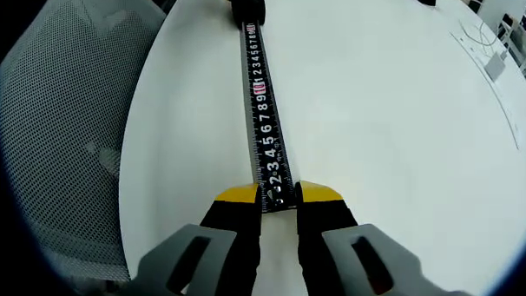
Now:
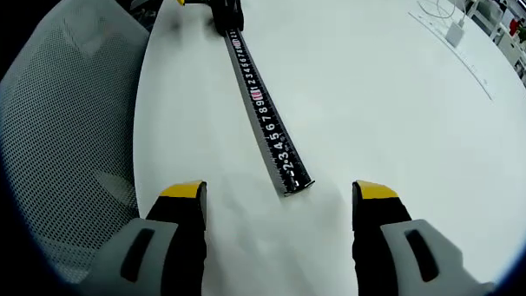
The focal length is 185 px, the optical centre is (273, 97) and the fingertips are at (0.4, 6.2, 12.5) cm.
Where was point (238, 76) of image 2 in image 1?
[243, 66]
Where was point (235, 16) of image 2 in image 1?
[256, 5]
